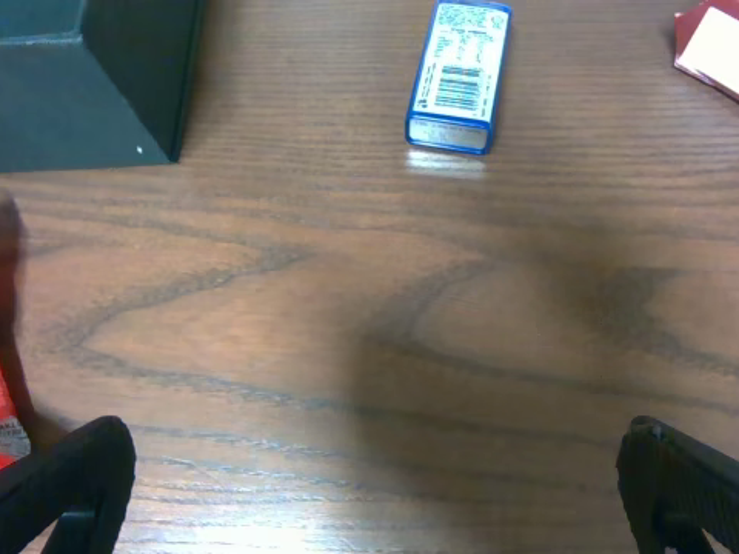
Q1. The blue box @ (x=459, y=77) and the spot at (x=692, y=233): distance, in centimeters?
A1. about 12.5 centimeters

Q2. Can you see whether the spot at (x=225, y=510) or the spot at (x=125, y=163) is farther from the camera?
A2. the spot at (x=125, y=163)

Q3. Distance of the spot at (x=568, y=242) relative to the spot at (x=125, y=163), in centimeters?
A3. about 21.2 centimeters

Q4. Depth to the blue box @ (x=459, y=77), please. [centimeters]
A4. about 22.8 centimeters

Q5. I'd like to know which is nearer the camera: the spot at (x=79, y=342) or the spot at (x=605, y=53).
A5. the spot at (x=79, y=342)

